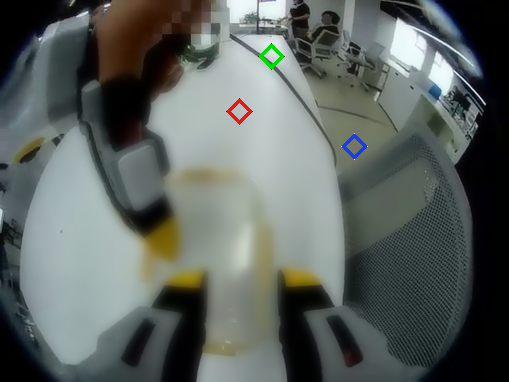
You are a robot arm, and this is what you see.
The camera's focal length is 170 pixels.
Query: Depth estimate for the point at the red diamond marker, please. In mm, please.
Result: 340 mm.
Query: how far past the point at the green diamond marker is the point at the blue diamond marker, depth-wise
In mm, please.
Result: 762 mm.
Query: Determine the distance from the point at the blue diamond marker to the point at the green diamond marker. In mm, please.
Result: 1188 mm.
